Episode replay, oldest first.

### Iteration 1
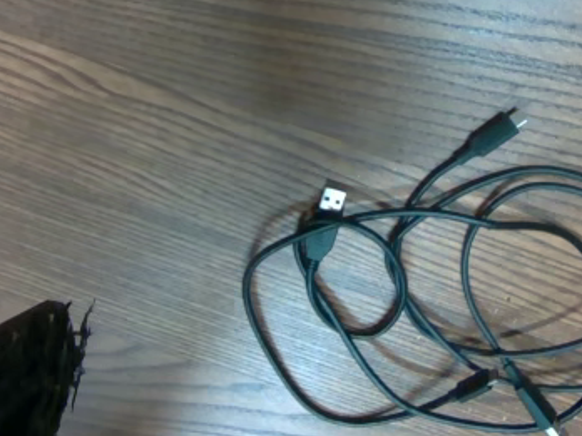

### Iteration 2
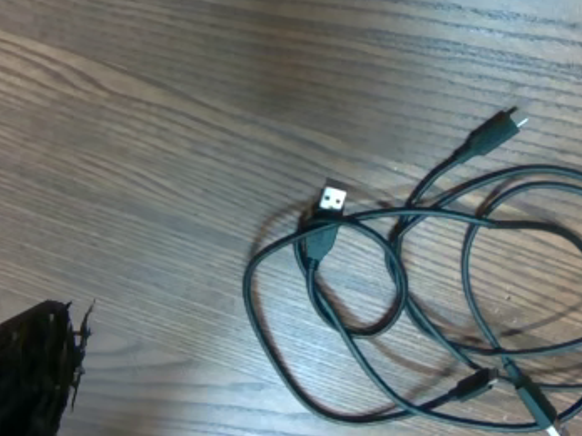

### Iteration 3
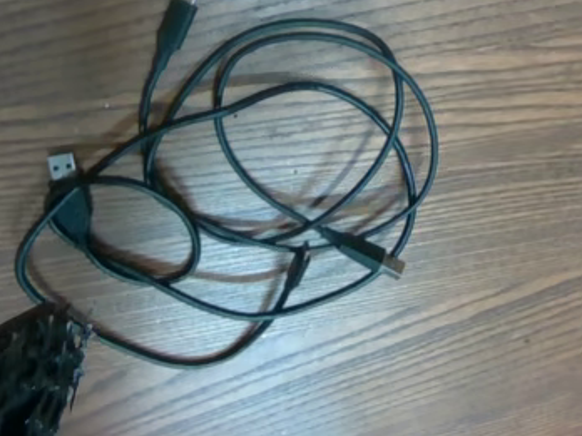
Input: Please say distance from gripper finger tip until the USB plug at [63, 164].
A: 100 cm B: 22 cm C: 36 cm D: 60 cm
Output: B
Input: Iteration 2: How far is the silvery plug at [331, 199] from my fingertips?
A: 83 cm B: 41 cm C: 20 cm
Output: C
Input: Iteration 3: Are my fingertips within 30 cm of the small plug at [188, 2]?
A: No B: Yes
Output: B
